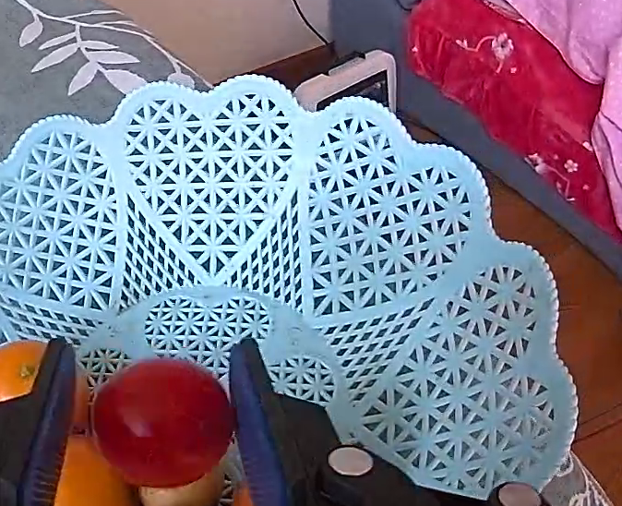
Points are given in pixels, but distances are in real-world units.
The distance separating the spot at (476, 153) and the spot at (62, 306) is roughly 133 cm.
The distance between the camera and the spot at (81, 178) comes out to 21 cm.
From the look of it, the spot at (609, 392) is 103 cm from the camera.
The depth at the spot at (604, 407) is 101 cm.
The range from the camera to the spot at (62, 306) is 20 cm.
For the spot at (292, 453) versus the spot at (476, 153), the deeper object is the spot at (476, 153).
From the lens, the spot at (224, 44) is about 145 cm away.
